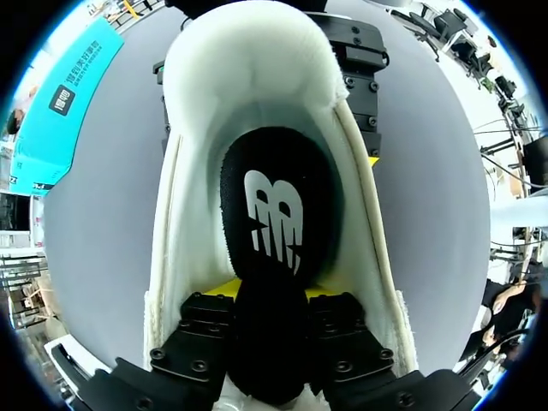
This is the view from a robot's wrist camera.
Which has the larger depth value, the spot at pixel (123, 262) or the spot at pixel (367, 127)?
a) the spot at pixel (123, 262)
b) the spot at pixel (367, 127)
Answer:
a
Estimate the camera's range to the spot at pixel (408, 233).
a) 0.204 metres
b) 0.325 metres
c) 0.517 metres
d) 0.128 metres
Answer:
d
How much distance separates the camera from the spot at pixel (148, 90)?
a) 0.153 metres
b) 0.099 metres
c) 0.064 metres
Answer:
a
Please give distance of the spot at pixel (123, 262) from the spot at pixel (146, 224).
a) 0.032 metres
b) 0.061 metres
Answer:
b
